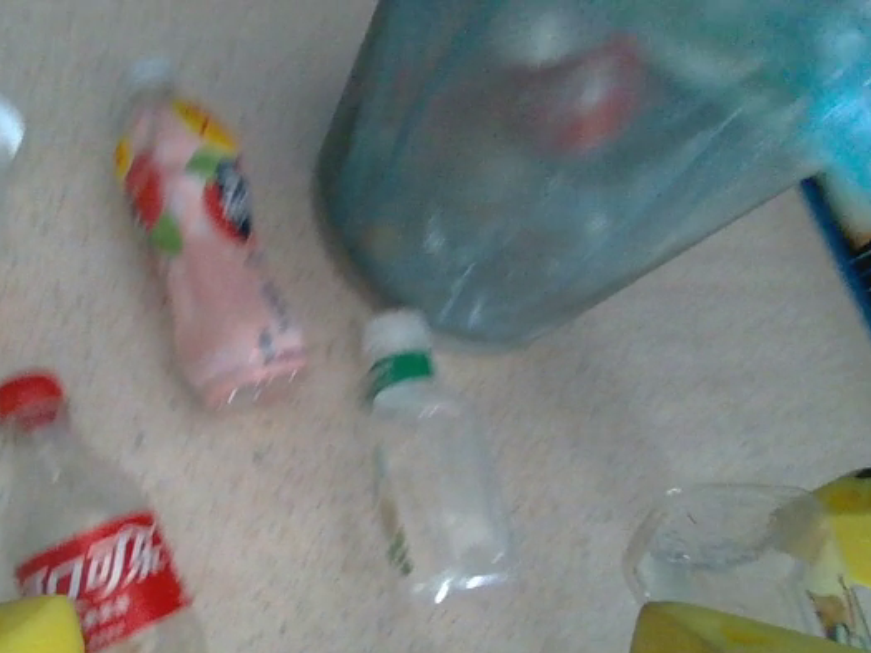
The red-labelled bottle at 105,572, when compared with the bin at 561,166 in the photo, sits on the left.
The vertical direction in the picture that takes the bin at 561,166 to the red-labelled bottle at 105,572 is down.
